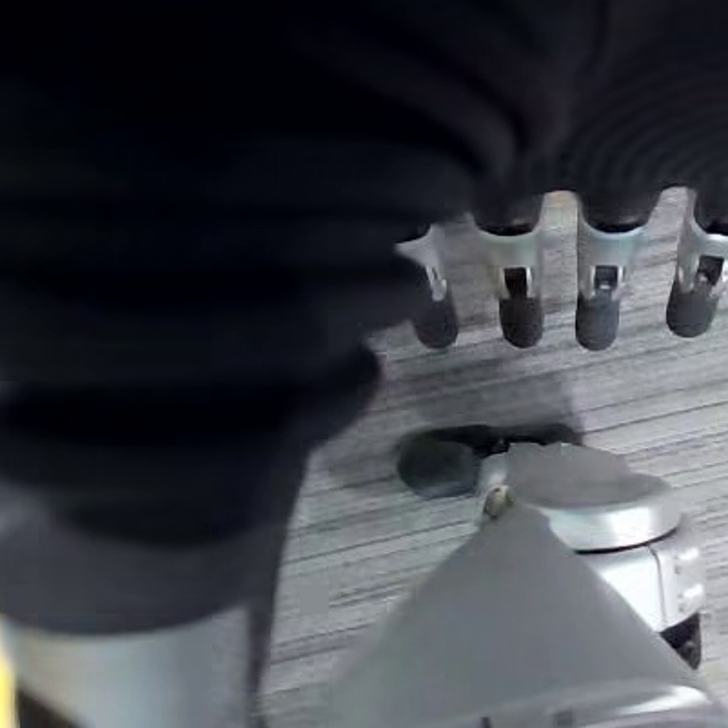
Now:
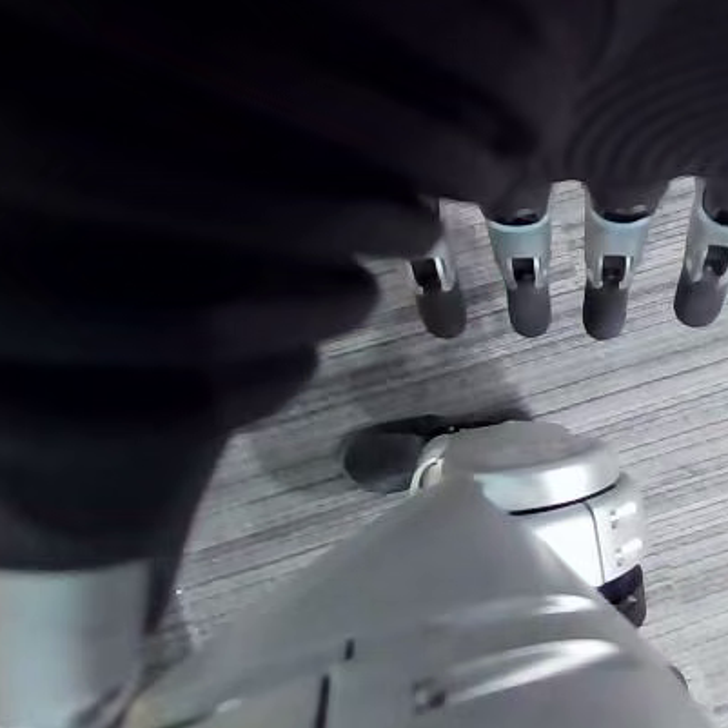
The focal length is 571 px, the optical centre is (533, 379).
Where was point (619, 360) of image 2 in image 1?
[669, 383]
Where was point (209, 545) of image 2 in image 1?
hidden
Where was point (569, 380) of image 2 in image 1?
[618, 400]
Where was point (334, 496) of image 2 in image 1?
[385, 496]
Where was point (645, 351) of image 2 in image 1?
[696, 376]
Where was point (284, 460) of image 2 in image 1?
[338, 457]
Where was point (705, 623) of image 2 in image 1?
out of view
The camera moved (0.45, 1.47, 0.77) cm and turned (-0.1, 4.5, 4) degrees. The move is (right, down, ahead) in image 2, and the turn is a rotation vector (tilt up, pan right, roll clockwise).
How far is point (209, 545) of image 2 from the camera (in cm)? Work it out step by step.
Same point in image 1: hidden, so can't triangulate
Depth by eye ≈ 51.7 cm
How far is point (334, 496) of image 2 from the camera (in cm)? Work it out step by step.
Same point in image 1: (385, 496)
Lens distortion: small
Corrected for the turn = (385, 496) rotated by (0.1, -4.5, -4) degrees = (345, 510)
Disparity in y = 510 - 496 = 14 px
Pixels from centre = 510 - 379 = 131 px
Depth = (focal length × move down - pixels from centre × move ahead) / disparity = (571 × 1.47 - 131 × 0.77) / 14 = (839.37 - 100.87) / 14 = 738.5 / 14 = 52.8 cm
